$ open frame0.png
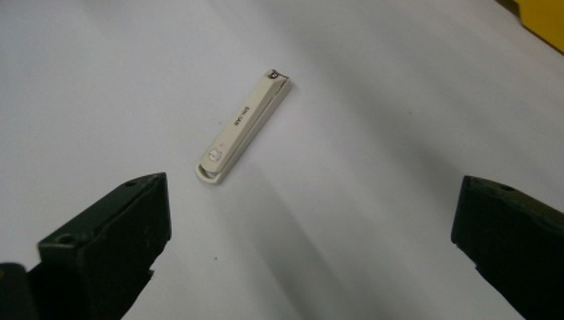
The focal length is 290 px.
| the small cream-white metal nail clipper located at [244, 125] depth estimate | 151 mm |
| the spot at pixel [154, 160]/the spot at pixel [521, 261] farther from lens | the spot at pixel [154, 160] |
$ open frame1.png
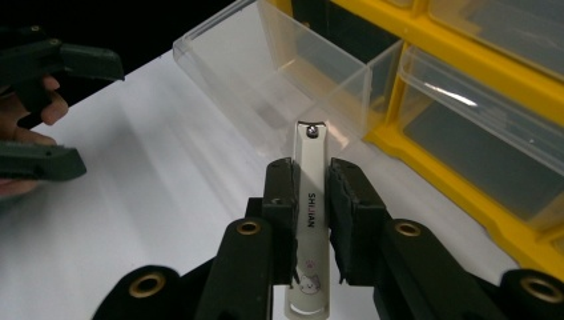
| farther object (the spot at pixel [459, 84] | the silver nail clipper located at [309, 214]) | the spot at pixel [459, 84] |
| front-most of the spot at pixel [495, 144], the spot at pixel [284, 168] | the spot at pixel [284, 168] |
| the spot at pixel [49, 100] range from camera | 234 mm |
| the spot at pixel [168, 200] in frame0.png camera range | 88 mm |
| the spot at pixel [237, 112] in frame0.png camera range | 154 mm |
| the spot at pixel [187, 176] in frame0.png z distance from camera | 160 mm |
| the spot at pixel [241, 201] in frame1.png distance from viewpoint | 250 mm |
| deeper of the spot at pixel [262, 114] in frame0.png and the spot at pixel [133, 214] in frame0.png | the spot at pixel [262, 114] in frame0.png |
